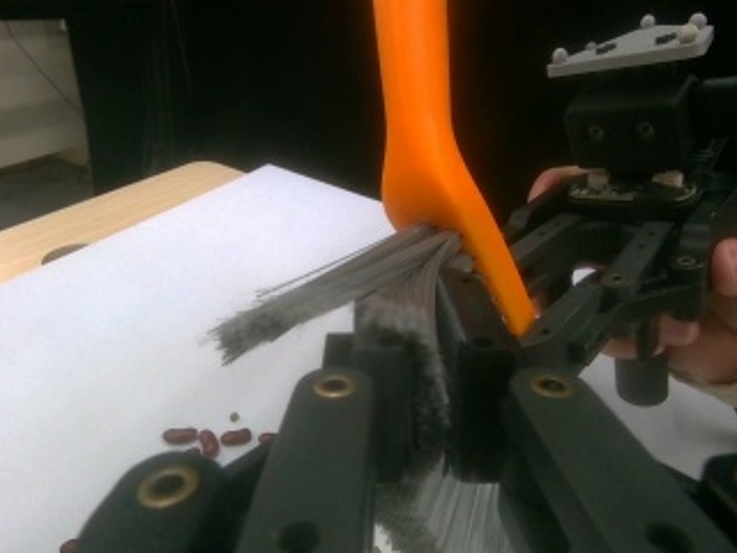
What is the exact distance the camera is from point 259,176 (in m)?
0.57

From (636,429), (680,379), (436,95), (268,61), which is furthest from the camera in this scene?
(268,61)

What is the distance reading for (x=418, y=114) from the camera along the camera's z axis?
10.2 centimetres

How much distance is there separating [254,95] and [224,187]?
2.382 ft

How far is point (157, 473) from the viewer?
0.06m

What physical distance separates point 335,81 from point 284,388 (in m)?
0.81

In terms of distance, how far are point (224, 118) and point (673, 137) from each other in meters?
1.25

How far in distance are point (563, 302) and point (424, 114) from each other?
0.08 meters

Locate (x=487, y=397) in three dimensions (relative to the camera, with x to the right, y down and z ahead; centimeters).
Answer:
(1.8, 1.9, 7.6)

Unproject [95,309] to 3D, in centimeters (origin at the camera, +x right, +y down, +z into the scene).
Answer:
(-18.8, 2.3, 34.2)

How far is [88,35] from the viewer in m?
1.24

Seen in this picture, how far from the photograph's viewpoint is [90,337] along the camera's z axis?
1.046 feet

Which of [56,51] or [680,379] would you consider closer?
[680,379]

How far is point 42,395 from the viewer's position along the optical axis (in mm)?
276

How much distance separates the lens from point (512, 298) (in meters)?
0.14

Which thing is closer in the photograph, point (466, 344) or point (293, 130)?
point (466, 344)

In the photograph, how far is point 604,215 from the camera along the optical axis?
0.646 feet
